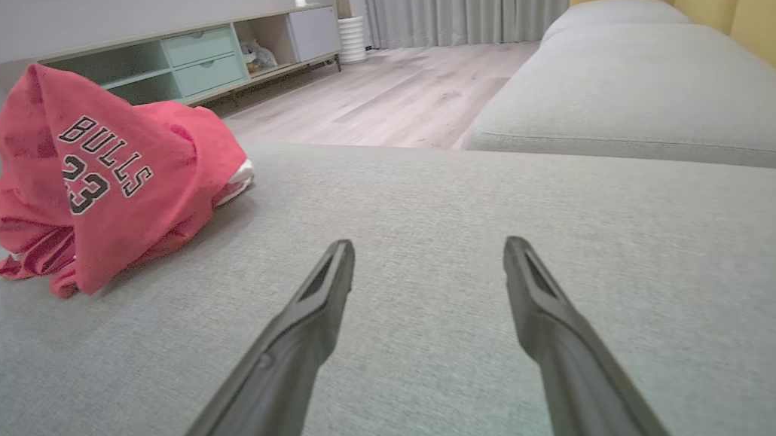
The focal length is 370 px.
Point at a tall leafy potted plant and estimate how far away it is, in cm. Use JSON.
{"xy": [350, 23], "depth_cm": 305.2}
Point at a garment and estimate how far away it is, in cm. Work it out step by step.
Position in the image: (119, 170)
Edge pixels: (85, 292), (135, 106)
Span in pixels = √((135 − 85)² + (292 − 106)²) = 193 px
Actual span ≈ 14.4 cm
Distance = focal length × actual span ÷ span in pixels = 370 × 14.4 ÷ 193 = 27.6 cm
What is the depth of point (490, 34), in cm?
336.5
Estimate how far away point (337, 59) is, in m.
2.979
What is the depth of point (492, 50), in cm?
306.9
